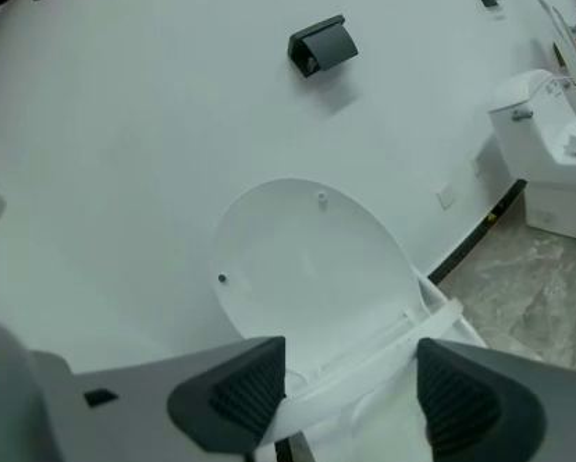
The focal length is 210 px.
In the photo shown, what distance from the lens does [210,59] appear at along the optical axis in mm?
543

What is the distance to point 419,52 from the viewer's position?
544mm

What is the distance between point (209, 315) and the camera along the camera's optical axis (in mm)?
746

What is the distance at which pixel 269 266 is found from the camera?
404 millimetres

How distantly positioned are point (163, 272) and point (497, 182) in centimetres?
146.9

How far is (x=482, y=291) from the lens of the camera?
1.946ft

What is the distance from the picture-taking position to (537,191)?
46.0 centimetres

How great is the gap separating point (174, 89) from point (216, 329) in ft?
2.617

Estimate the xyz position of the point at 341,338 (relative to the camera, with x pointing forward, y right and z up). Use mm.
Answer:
(405, 104, -230)

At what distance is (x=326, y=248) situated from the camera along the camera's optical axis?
0.379m

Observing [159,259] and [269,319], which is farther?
[159,259]

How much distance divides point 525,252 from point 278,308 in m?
1.001

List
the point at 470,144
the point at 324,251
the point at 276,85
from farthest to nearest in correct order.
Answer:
1. the point at 470,144
2. the point at 276,85
3. the point at 324,251

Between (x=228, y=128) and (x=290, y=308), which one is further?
(x=228, y=128)

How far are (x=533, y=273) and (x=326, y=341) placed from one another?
33.30 inches

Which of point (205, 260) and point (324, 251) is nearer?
point (324, 251)

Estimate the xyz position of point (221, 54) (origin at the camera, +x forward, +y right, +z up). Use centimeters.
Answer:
(54.2, -22.8, 51.7)

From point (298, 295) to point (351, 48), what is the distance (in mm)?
665

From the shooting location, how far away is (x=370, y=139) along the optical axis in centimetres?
62.8

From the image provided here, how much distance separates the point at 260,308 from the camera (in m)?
0.420

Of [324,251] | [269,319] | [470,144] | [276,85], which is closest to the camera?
[324,251]

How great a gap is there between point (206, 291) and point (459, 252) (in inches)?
42.39

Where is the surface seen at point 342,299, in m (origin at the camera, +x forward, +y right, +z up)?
(0.391, 0.104, -0.137)
